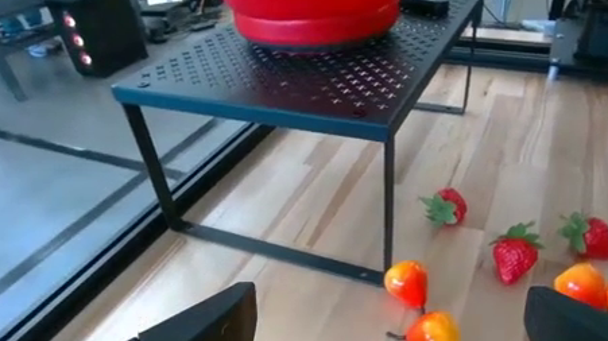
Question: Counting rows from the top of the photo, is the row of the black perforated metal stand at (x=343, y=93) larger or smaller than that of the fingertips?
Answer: smaller

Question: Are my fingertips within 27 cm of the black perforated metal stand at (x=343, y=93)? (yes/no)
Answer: yes

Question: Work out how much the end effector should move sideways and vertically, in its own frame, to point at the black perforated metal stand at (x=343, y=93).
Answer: left by 2.0 cm, up by 4.6 cm

